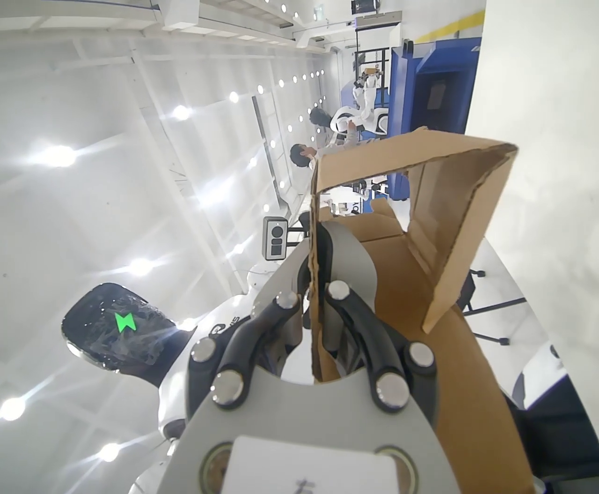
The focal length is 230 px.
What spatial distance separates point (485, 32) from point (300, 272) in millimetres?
734

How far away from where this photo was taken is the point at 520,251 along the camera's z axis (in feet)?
1.284

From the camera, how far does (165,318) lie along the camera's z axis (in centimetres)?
52.0

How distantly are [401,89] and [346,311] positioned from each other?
1.211 metres

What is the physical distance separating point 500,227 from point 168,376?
0.741m

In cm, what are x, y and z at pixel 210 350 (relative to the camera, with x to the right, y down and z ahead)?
(-3.2, 3.7, 7.2)

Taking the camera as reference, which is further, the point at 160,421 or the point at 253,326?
the point at 160,421

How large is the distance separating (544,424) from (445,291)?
834 mm

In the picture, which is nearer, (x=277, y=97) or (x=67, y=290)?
(x=67, y=290)

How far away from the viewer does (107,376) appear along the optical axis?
2.708 metres

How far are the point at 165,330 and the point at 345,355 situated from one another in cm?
55.8

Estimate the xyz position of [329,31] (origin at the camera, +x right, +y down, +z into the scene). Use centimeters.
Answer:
(59.5, -553.4, 578.8)

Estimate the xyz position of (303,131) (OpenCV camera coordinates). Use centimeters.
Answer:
(-10.2, -326.3, 686.9)

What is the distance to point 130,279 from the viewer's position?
3.221 meters

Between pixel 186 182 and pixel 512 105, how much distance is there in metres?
4.446

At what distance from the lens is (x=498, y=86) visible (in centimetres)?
44.1

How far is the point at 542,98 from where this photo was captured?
32.6 cm

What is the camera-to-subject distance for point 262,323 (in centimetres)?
7.8

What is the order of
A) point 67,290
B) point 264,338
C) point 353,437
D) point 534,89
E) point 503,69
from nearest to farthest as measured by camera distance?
point 353,437 < point 264,338 < point 534,89 < point 503,69 < point 67,290

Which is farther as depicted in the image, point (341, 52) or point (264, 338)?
point (341, 52)

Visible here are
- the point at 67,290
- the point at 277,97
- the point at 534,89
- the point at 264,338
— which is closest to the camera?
the point at 264,338

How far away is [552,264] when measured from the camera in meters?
0.315

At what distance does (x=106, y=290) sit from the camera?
48.3 cm
